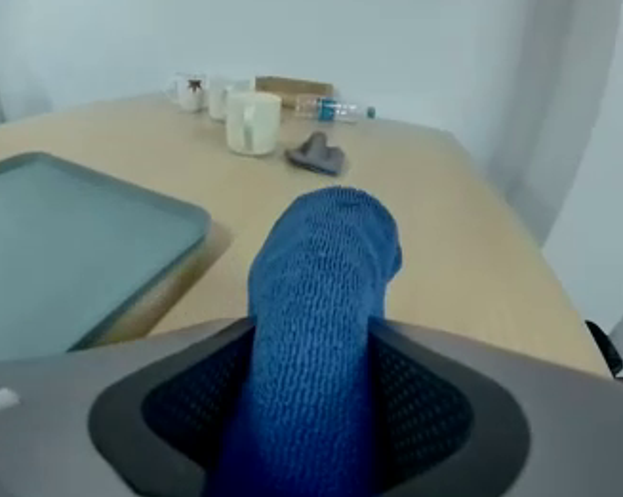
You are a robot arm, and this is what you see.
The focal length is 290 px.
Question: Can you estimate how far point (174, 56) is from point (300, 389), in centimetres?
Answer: 125.5 centimetres

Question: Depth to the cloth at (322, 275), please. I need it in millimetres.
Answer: 103 millimetres

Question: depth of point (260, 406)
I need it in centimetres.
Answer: 7.7 centimetres

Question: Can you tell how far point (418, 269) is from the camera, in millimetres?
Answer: 239 millimetres

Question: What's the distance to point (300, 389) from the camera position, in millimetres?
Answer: 77 millimetres

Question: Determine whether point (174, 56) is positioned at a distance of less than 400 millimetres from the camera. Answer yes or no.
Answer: No

